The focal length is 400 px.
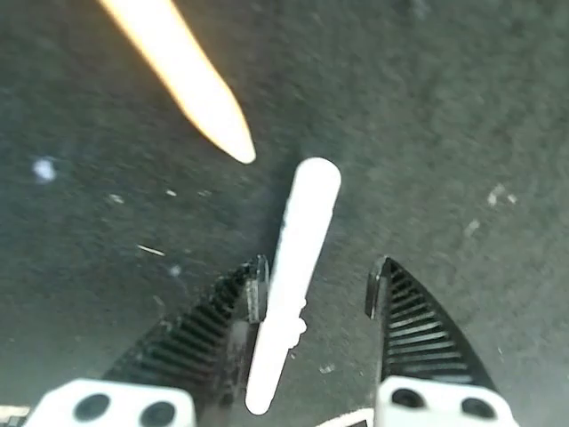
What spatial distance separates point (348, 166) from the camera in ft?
0.422

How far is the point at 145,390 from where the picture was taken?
75mm

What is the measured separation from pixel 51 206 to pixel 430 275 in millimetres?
140

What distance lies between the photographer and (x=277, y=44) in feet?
0.341

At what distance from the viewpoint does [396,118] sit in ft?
0.392

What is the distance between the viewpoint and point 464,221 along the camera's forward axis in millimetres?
145

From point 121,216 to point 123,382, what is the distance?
0.220 feet

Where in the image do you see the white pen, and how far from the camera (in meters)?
(294,258), 0.141 meters

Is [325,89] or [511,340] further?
[511,340]

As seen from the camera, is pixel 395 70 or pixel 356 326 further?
pixel 356 326

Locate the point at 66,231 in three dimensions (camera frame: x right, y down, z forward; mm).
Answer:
(-78, 6, 136)

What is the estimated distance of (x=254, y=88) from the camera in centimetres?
11.1

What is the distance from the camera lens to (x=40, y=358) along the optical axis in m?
0.177

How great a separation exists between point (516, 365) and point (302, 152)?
16.7 cm

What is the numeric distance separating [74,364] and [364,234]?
143 millimetres

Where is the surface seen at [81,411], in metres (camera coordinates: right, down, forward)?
(-0.038, 0.035, 0.071)

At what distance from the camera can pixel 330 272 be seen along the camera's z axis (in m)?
0.157

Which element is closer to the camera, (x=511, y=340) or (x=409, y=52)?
(x=409, y=52)
